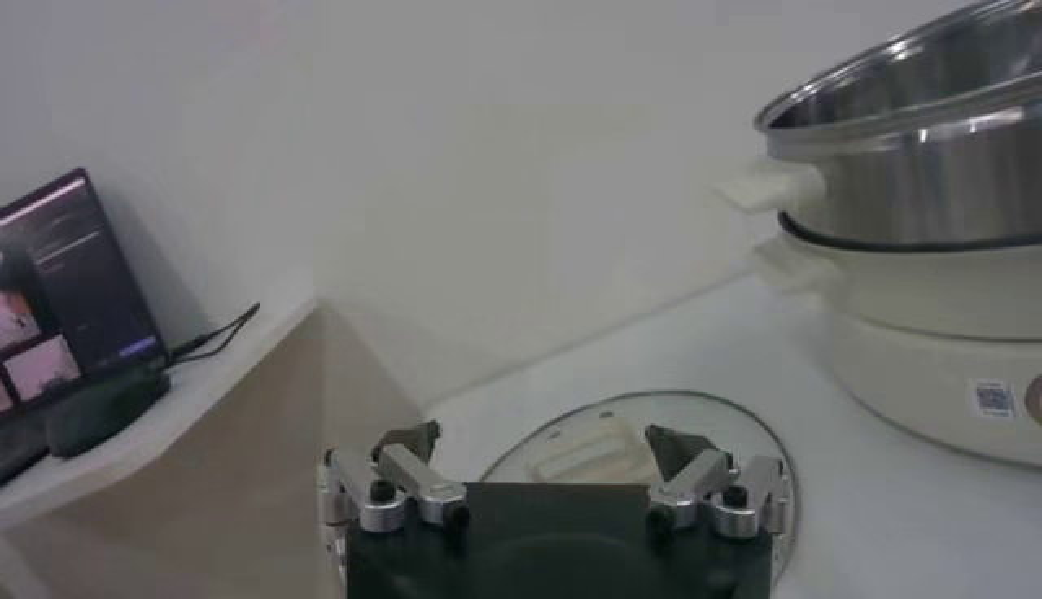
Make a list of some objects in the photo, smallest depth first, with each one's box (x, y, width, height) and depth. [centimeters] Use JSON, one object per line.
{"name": "stainless steel steamer pot", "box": [718, 0, 324, 252], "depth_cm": 24.3}
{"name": "white electric cooker", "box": [716, 0, 326, 466], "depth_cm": 26.2}
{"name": "glass pot lid", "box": [482, 391, 317, 190], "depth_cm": 39.2}
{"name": "black laptop", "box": [0, 169, 166, 267], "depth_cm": 64.6}
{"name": "black cable", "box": [168, 303, 92, 65], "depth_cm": 65.1}

